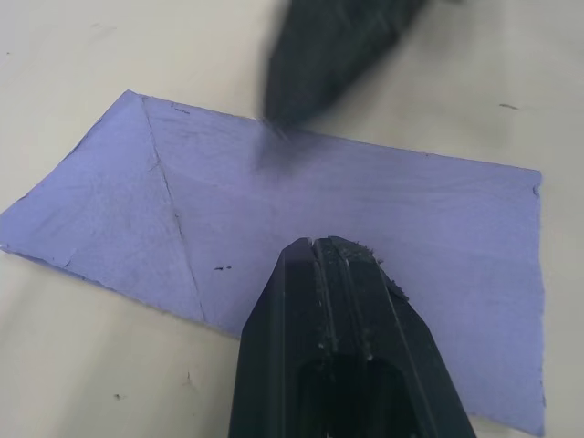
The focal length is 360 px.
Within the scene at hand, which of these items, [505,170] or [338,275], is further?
[505,170]

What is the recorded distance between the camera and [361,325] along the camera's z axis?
0.061m

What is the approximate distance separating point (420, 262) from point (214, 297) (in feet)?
0.184

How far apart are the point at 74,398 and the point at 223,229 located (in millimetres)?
56

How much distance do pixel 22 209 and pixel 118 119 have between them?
0.043 m

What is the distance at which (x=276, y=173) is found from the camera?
0.118 metres

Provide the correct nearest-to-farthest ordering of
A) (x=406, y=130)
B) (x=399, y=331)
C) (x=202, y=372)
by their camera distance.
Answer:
(x=399, y=331) < (x=202, y=372) < (x=406, y=130)

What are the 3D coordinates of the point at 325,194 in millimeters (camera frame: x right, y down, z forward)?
(10, -7, 115)

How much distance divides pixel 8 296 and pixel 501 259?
0.135m

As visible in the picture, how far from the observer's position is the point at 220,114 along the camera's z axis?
0.127 metres

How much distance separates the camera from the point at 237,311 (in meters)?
0.093

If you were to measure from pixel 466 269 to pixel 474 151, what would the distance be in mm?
43

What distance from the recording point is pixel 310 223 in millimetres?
107

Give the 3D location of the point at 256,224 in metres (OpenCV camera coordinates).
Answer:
(-0.011, 0.002, 0.107)

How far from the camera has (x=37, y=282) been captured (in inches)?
3.93

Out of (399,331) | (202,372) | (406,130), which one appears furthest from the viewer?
(406,130)

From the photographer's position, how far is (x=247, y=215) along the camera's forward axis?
0.357 feet

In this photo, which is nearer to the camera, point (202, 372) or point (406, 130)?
point (202, 372)

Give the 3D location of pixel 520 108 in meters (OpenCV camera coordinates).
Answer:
(0.081, -0.039, 0.126)

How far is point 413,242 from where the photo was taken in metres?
0.104

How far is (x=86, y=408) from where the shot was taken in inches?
3.33

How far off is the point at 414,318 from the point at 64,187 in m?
0.111
